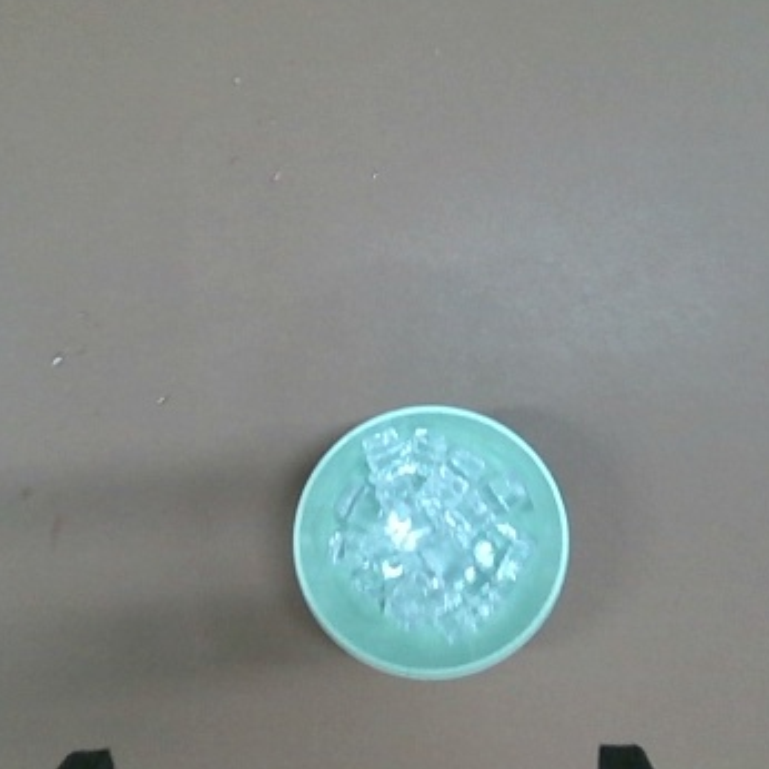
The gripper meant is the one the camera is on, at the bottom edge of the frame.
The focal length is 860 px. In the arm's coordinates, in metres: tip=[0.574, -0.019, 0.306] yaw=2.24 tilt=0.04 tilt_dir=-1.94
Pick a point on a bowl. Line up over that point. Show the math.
Bowl: pixel (432, 550)
Spot straight below the gripper: (400, 526)
Gap right in the picture ≈ 0.016 m
Gap up in the picture ≈ -0.012 m
Picture right, in the arm's axes = (cos(yaw), sin(yaw)) = (cos(2.24), sin(2.24)) = (-0.620, 0.784)
Picture up, in the arm's axes = (-sin(yaw), cos(yaw)) = (-0.784, -0.620)
Move = gap right × picture right + gap up × picture up = 0.016 × (-0.620, 0.784) + (-0.012) × (-0.784, -0.620) = (-0.001, 0.020) m
Target = tip + move = (0.574, -0.019) + (-0.001, 0.020) = (0.573, 0.001) m
Distance to move = √((-0.001)² + 0.020²) = 0.02002 m
Already lined up (within 0.02 m)? 0.02002 ≥ 0.02, so no
